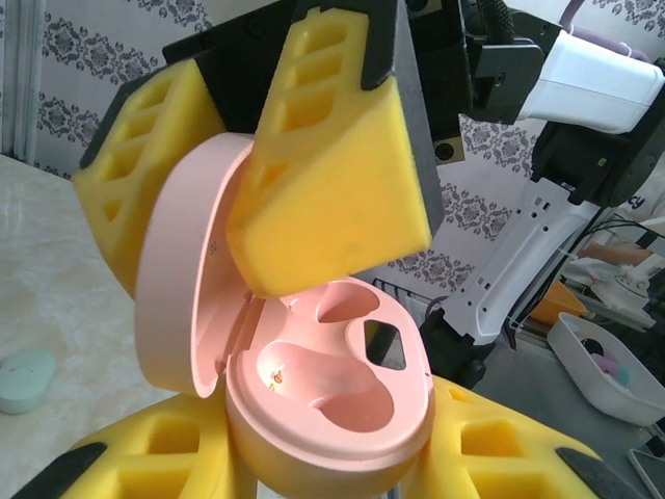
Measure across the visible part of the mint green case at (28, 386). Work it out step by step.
Physical size ≈ 5.7 cm
Endpoints: (28, 349), (28, 412)
Size in pixels = 412 - 349 = 63 px
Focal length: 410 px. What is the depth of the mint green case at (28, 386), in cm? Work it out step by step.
Distance from the camera = focal length · physical size / size in pixels = 410 · 5.7 / 63 = 37.1 cm
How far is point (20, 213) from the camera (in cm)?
58.6
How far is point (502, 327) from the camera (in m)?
0.843
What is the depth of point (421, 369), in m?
0.081
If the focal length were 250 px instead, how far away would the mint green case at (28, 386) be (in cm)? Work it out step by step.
Distance from the camera = focal length · physical size / size in pixels = 250 · 5.7 / 63 = 22.6 cm
